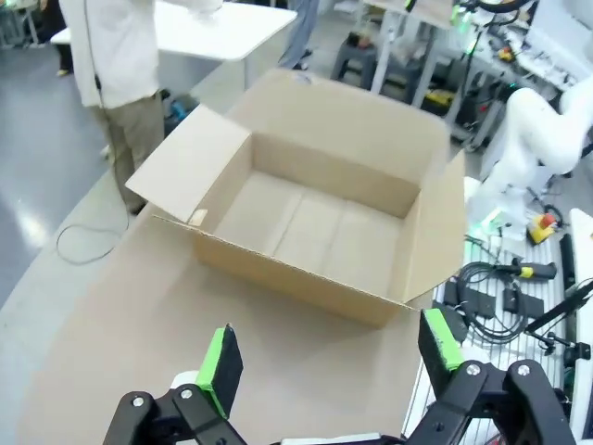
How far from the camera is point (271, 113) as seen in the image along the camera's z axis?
0.848m

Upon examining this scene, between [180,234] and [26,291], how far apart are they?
1421 millimetres

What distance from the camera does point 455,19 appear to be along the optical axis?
6.289 feet

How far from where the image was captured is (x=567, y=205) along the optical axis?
212.7 cm

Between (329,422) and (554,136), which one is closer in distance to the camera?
(329,422)

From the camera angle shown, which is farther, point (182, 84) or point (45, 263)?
point (182, 84)

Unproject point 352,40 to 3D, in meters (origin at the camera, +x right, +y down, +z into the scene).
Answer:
(0.425, -1.393, 2.221)

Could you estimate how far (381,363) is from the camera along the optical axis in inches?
20.12

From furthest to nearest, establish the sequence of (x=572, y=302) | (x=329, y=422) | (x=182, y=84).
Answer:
(x=182, y=84)
(x=572, y=302)
(x=329, y=422)

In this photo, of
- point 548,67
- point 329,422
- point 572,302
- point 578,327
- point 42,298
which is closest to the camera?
point 329,422

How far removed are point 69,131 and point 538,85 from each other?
336.6cm

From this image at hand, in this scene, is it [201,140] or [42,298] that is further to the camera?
[42,298]

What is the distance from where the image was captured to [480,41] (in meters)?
1.855

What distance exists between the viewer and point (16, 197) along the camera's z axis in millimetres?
1645

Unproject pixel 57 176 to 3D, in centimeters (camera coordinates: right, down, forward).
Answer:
(-153.9, -32.6, 177.7)

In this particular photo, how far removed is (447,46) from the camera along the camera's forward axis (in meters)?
1.734

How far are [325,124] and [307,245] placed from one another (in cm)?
37.1

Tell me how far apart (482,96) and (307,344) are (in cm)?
255.6

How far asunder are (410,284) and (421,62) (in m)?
2.245

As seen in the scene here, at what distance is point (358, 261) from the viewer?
24.32 inches

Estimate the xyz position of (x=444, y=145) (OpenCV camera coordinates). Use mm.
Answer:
(412, -227, 852)

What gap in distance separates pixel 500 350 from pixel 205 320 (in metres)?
0.682

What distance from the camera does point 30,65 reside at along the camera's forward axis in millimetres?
2631
